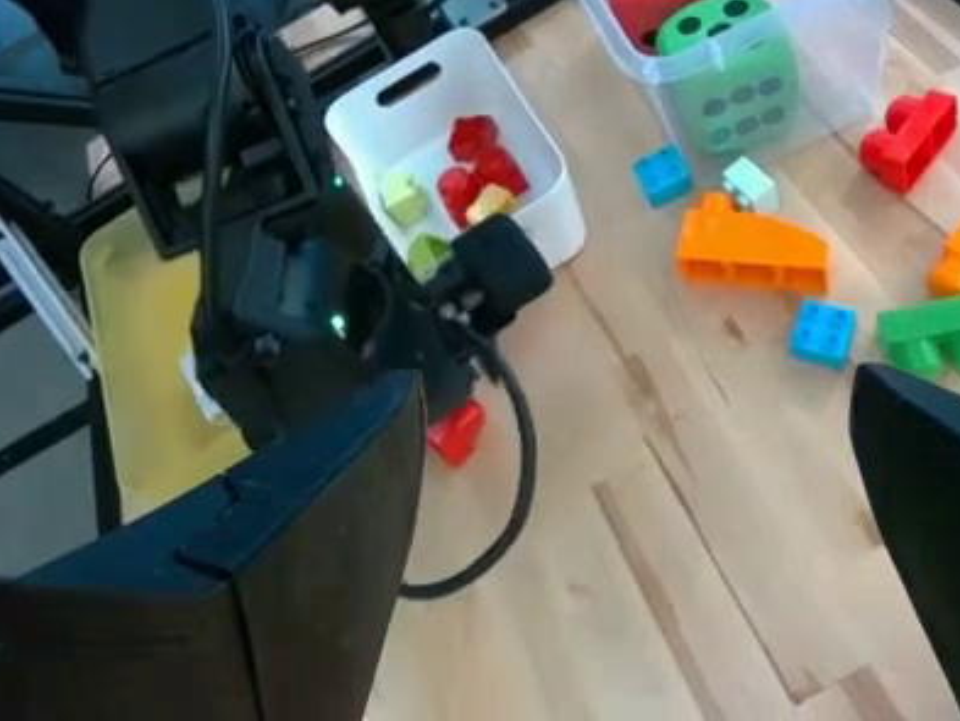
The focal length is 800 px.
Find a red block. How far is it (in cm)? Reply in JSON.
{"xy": [902, 147], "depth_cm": 50.4}
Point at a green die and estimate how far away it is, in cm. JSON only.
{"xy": [738, 101], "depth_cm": 49.7}
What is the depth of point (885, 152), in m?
0.507
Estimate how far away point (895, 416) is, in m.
0.094
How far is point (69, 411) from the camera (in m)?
1.798
